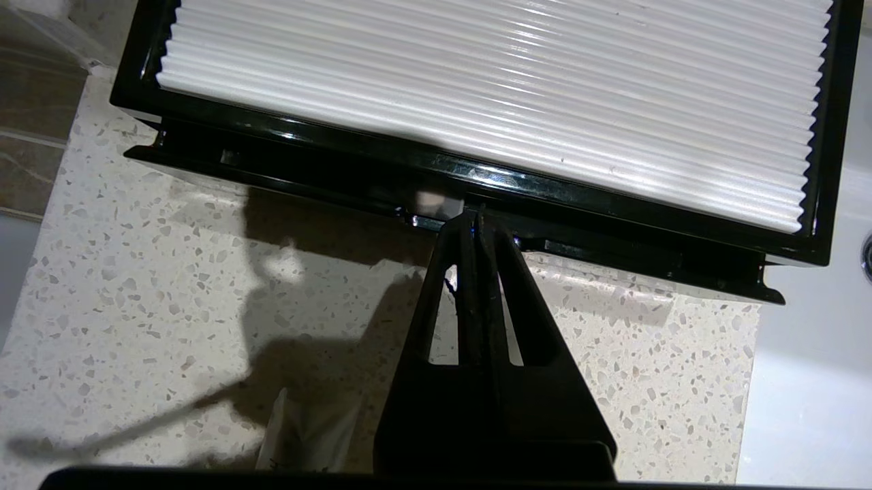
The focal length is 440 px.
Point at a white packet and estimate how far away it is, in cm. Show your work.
Position in the image: (300, 436)
Endpoints: (266, 428), (353, 433)
Size in the image = √((353 - 266)² + (433 - 428)²) = 87 px
Actual size ≈ 3.4 cm
Distance from the camera = focal length × actual size / size in the image = 440 × 3.4 / 87 = 17.2 cm
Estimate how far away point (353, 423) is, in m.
0.179
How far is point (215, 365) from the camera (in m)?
0.182
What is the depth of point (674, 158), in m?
0.133
